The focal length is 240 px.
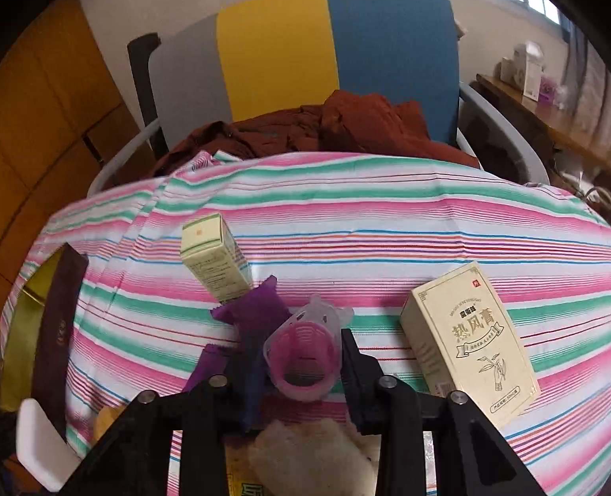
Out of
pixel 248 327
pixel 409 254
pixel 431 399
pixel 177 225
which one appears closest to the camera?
pixel 431 399

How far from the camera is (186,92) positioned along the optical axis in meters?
0.705

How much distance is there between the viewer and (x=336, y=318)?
0.123 m

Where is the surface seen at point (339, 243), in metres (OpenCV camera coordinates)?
(0.029, -0.004, 0.208)

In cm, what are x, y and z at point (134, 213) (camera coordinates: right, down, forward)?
(-27.3, -6.2, 31.8)

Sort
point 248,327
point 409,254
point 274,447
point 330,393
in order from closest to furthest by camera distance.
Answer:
1. point 274,447
2. point 330,393
3. point 248,327
4. point 409,254

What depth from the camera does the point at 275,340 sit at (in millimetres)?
108

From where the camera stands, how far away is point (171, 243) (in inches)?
9.57

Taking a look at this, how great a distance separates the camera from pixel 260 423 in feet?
0.421

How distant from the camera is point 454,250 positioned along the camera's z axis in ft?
0.606

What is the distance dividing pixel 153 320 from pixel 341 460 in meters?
0.196

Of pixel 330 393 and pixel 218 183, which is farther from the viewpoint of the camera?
pixel 218 183

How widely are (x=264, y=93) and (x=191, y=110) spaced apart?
0.314 meters

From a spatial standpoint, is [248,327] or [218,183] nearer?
[248,327]

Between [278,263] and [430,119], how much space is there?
0.710m

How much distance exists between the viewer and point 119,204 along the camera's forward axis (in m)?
0.345

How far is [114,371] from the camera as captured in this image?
0.157 meters

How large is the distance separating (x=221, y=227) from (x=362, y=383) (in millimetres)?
121

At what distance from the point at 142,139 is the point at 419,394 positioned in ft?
3.623

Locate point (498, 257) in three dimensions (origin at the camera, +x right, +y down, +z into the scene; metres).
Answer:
(0.177, 0.004, 0.171)

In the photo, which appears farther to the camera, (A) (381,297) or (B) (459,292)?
(A) (381,297)

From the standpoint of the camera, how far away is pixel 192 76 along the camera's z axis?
659mm

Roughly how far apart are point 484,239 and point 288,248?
186 millimetres
